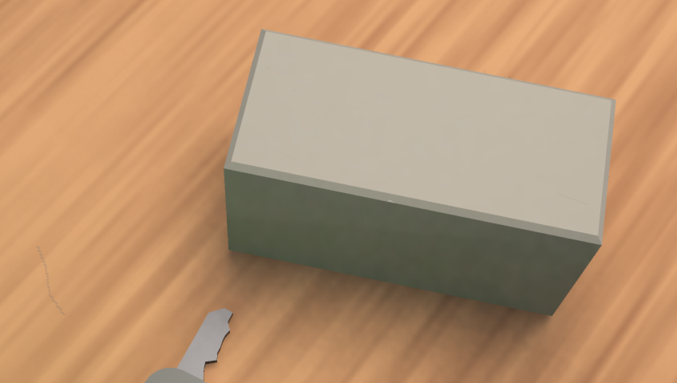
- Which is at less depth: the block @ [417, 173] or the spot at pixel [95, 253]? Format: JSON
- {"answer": "block @ [417, 173]"}
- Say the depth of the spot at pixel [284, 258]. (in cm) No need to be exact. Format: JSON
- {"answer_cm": 31}
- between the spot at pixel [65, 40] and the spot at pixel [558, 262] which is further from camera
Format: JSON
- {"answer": "spot at pixel [65, 40]"}
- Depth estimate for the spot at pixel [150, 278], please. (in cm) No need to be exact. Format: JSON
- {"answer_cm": 31}
